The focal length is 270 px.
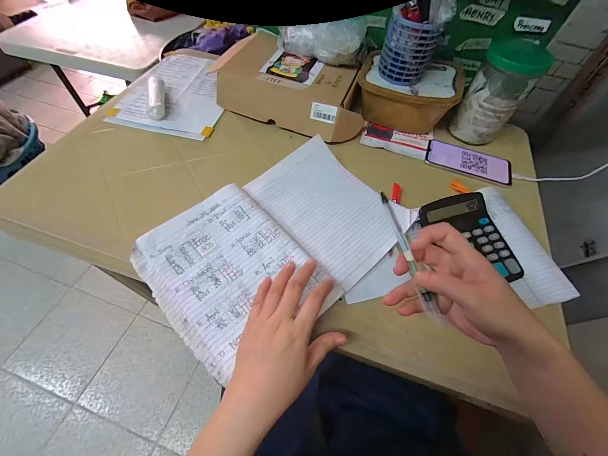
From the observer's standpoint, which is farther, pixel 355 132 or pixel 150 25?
pixel 150 25

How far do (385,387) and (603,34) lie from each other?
5.329 feet

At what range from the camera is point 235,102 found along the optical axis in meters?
0.559

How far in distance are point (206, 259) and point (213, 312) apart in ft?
0.250

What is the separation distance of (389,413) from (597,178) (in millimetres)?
956

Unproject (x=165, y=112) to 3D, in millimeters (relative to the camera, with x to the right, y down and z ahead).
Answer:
(-284, -236, 551)

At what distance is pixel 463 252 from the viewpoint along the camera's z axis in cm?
27.2

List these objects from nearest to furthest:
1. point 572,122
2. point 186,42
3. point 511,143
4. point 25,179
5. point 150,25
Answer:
point 25,179, point 511,143, point 186,42, point 150,25, point 572,122

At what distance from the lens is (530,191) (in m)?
0.497

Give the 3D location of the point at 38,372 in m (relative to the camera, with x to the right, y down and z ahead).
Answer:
(-0.856, 0.465, 0.868)

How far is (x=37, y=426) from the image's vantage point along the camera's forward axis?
798mm

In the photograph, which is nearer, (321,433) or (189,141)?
(321,433)

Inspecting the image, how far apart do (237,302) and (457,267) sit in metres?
0.266

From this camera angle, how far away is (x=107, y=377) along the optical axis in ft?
2.919

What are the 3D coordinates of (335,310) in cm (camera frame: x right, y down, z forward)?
(4.3, 11.4, 37.2)

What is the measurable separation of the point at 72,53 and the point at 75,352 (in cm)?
102.1

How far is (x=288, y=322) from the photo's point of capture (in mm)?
291

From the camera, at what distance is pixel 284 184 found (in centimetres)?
47.8

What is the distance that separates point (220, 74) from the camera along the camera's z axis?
539mm

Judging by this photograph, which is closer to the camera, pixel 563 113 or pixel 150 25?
pixel 150 25

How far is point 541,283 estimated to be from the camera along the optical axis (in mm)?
387

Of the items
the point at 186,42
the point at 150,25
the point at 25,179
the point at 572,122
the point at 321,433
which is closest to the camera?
the point at 321,433

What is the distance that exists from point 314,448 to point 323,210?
1.099ft
